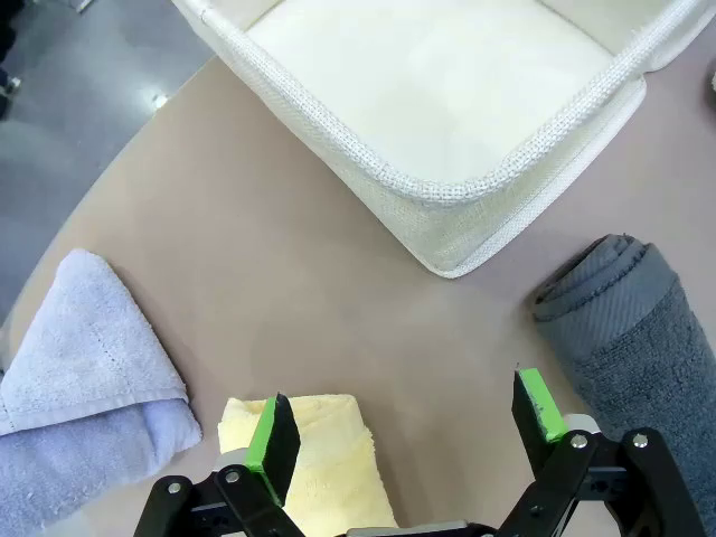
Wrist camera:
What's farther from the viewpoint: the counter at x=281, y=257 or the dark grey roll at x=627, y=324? Looks like the counter.
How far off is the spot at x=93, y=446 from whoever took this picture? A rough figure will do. The depth is 0.18 m.
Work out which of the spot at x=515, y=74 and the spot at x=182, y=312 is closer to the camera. The spot at x=515, y=74 is closer to the camera.
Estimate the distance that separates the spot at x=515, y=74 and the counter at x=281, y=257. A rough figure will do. About 0.21 m, straight-line.
